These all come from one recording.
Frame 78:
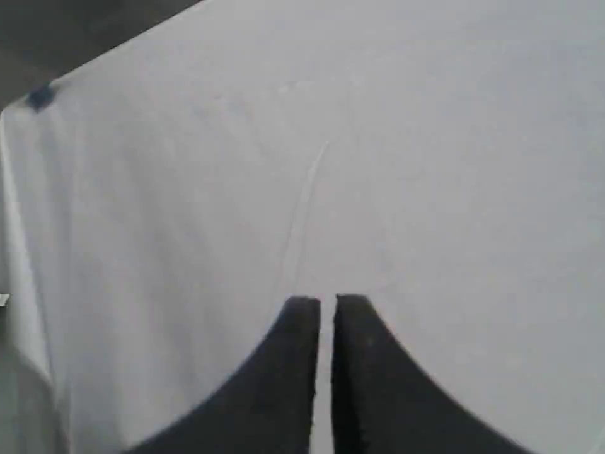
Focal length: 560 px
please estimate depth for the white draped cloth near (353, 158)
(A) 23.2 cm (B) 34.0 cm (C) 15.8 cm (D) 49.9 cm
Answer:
D
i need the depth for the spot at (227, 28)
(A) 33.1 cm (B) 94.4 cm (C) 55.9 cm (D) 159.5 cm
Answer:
C
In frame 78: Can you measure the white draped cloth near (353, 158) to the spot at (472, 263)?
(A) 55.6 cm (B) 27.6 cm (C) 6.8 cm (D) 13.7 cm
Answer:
D
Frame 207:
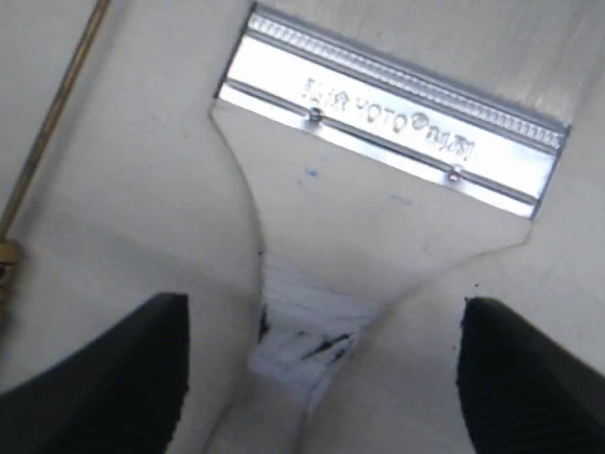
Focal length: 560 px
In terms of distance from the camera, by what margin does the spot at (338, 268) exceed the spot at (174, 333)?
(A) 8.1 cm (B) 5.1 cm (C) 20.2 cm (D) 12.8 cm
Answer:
B
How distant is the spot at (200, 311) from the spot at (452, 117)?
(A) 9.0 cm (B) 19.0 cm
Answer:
A
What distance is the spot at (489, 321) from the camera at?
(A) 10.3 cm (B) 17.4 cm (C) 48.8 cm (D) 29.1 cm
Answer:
A
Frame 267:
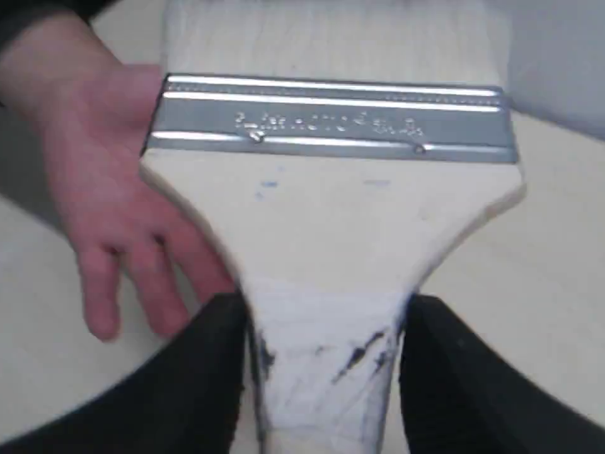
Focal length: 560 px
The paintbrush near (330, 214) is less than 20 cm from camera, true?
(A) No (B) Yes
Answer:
B
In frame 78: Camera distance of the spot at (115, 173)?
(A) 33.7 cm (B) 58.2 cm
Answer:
B
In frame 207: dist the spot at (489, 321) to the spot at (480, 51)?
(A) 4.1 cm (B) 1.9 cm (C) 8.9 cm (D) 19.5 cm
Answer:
C
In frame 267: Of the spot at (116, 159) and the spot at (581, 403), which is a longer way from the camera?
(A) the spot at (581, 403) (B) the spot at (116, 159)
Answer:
A
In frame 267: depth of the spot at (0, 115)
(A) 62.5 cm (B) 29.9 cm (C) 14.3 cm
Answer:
A
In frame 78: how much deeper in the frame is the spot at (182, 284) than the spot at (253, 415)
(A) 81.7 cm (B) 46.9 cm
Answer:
B
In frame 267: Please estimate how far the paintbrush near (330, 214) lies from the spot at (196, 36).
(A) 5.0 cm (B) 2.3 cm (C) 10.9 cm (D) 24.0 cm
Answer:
A
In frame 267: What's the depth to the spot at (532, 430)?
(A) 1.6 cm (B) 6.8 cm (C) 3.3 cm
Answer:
B
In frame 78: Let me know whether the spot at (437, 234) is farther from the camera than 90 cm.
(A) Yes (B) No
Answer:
B
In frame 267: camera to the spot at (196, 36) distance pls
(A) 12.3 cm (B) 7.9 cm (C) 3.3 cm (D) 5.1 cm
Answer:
A
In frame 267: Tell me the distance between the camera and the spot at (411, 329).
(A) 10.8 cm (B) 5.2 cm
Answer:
A
